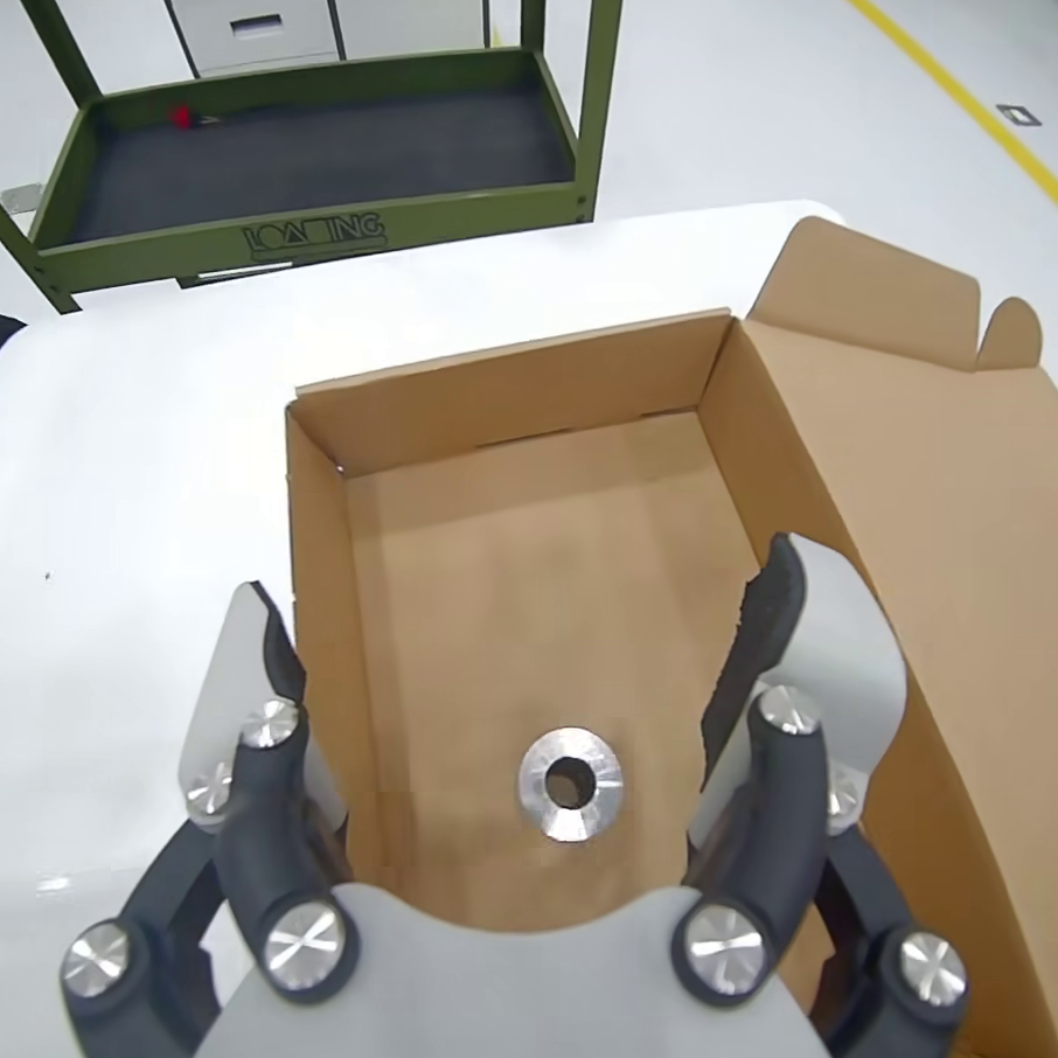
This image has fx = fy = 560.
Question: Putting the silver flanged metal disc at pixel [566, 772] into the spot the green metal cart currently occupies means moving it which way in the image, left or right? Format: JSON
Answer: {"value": "left"}

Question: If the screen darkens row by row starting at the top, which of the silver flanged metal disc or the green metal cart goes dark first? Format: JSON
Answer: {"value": "the green metal cart"}

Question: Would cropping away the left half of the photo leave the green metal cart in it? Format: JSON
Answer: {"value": "no"}

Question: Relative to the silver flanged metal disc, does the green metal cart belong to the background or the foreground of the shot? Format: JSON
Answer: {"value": "the background"}

